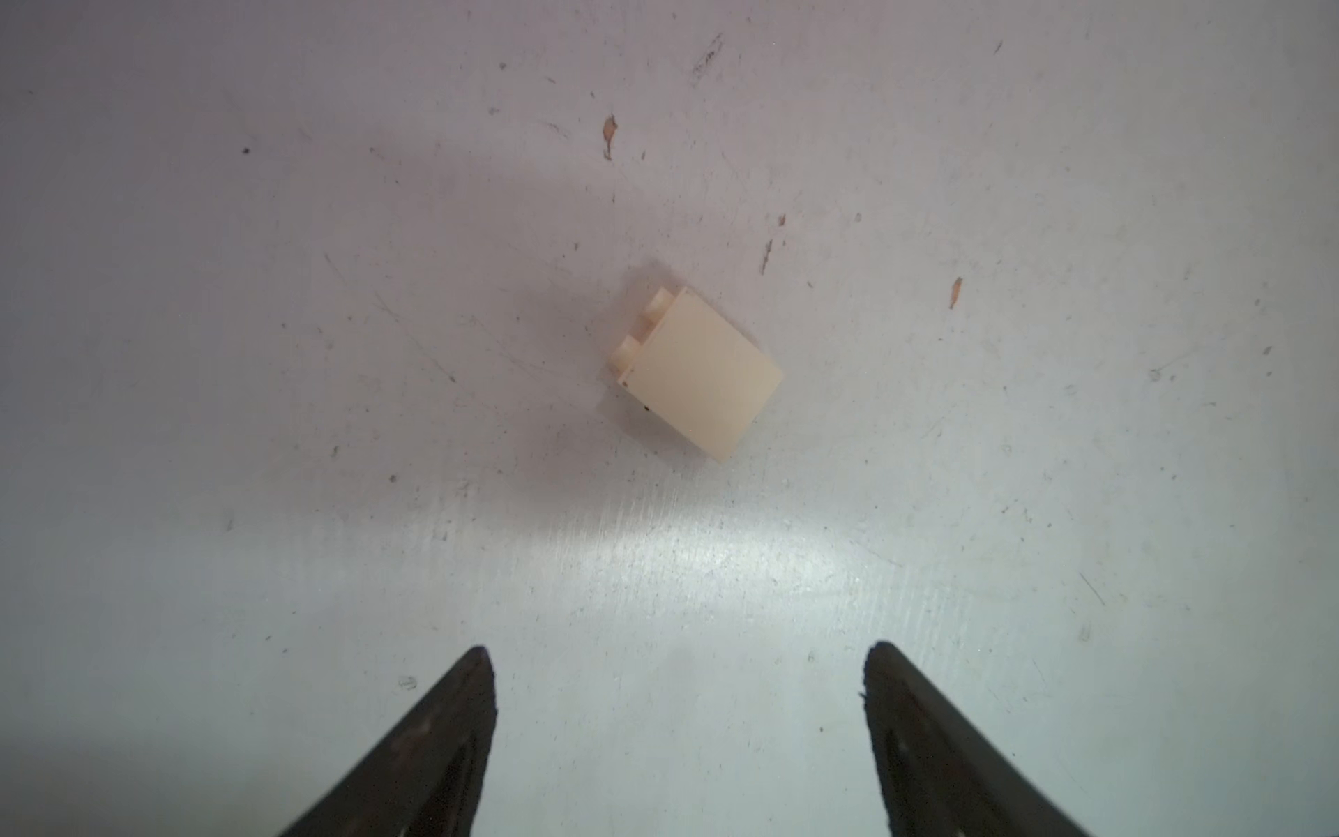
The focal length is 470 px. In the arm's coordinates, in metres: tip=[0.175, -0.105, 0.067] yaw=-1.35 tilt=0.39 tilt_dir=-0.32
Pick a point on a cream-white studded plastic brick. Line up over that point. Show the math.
Cream-white studded plastic brick: pixel (704, 379)
Where the gripper would land: (634, 553)
Offset right in the picture: about 0.018 m
Offset up in the picture: about 0.053 m
Picture right, in the arm's axes = (cos(yaw), sin(yaw)) = (cos(-1.35), sin(-1.35)) = (0.219, -0.976)
Picture up, in the arm's axes = (-sin(yaw), cos(yaw)) = (0.976, 0.219)
Move = offset right * picture right + offset up * picture up = 0.018 * (0.219, -0.976) + 0.053 * (0.976, 0.219) = (0.056, -0.006) m
Goal = tip + move = (0.175, -0.105) + (0.056, -0.006) = (0.231, -0.111) m
Distance to move = sqrt(0.056^2 + (-0.006)^2) = 0.056 m
Lined up to begin with (within 0.02 m)? 0.056 >= 0.02, so no
